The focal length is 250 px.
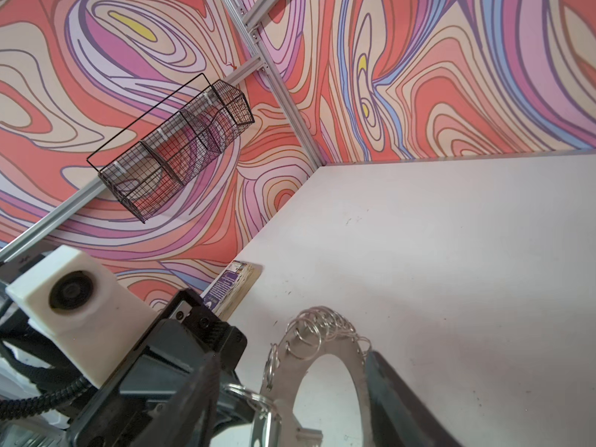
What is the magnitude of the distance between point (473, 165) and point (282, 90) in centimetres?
57.5

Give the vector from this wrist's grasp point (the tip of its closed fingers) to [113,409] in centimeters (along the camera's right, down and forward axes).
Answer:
(-10.5, 5.1, 4.7)

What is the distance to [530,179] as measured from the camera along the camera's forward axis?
0.415 m

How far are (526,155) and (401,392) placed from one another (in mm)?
561

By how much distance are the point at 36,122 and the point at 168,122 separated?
0.839ft

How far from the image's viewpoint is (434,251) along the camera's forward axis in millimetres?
410

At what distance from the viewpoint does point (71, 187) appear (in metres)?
0.557

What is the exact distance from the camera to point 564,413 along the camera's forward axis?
0.226 m

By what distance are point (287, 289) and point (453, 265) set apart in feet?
1.004

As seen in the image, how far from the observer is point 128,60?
1.920ft

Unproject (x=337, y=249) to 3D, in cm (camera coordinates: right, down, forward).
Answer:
(8.3, 5.1, 54.2)

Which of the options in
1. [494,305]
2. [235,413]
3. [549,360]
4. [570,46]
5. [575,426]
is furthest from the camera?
[570,46]

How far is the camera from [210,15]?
676 millimetres

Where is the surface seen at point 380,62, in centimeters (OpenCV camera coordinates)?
(17.9, -32.8, 55.0)

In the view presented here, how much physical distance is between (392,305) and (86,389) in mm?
357

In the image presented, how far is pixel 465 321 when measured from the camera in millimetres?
316

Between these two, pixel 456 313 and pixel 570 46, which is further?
pixel 570 46

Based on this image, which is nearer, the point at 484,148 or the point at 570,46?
the point at 570,46

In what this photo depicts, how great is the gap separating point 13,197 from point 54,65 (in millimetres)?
275

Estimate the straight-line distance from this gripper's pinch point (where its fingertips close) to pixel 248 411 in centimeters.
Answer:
5.7

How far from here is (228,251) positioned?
0.800 meters

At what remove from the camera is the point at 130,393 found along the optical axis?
0.467 feet

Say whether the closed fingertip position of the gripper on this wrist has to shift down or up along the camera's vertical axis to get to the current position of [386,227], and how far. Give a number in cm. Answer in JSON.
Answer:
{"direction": "up", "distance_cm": 4.3}

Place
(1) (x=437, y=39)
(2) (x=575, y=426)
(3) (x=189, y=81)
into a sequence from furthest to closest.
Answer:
(3) (x=189, y=81) > (1) (x=437, y=39) > (2) (x=575, y=426)

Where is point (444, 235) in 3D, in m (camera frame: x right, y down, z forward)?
(0.243, 0.019, 0.424)

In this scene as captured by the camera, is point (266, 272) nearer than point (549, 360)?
No

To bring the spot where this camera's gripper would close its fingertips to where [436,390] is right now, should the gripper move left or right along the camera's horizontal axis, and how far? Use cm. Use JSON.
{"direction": "right", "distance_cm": 15.6}
